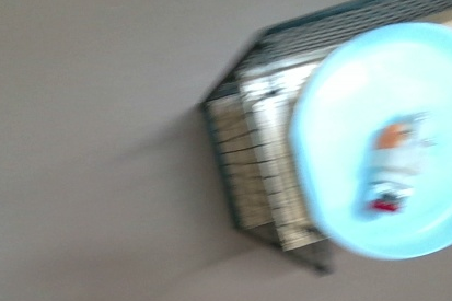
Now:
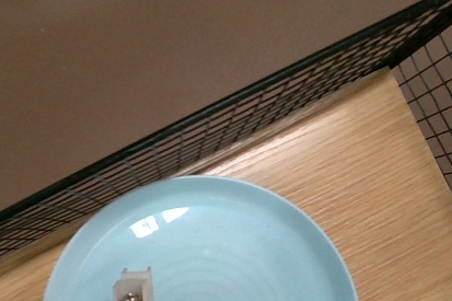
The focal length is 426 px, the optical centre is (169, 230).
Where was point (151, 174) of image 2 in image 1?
[407, 15]
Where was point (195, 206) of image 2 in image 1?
[419, 51]
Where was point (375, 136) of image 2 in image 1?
out of view
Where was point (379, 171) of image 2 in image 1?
out of view
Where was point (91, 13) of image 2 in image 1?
out of view
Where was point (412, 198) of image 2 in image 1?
out of view
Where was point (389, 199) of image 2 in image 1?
out of view
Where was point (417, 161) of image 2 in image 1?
out of view
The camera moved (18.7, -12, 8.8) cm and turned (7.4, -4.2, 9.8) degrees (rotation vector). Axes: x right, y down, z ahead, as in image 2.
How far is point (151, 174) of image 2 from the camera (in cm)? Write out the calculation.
Same point in image 1: (407, 15)
Lens distortion: small
Corrected for the turn = (407, 15) rotated by (-7.4, 4.2, -9.8) degrees = (398, 35)
Shift in x = 398 - 151 = 247 px
Pixels from centre = 398 - 169 = 229 px
Depth = (focal length × move right - pixels from centre × move ahead) / shift = (426 × 18.7 - 229 × 8.8) / 247 = (7966.2 - 2015.2) / 247 = 5951 / 247 = 24.1 cm
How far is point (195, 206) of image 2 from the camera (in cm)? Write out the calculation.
Same point in image 1: (419, 51)
Lens distortion: small
Corrected for the turn = (419, 51) rotated by (-7.4, 4.2, -9.8) degrees = (419, 65)
Shift in x = 419 - 195 = 224 px
Pixels from centre = 419 - 169 = 250 px
Depth = (focal length × move right - pixels from centre × move ahead) / shift = (426 × 18.7 - 250 × 8.8) / 224 = (7966.2 - 2200) / 224 = 5766.2 / 224 = 25.7 cm
